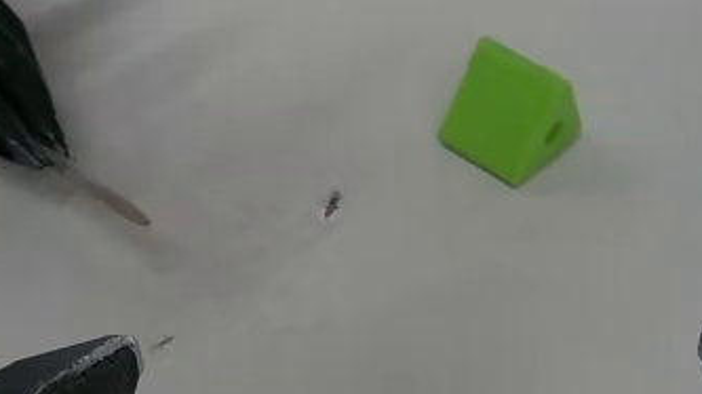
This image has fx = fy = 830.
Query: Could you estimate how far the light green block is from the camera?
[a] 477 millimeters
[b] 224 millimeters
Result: [b] 224 millimeters
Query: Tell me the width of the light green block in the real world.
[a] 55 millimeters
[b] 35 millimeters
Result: [b] 35 millimeters
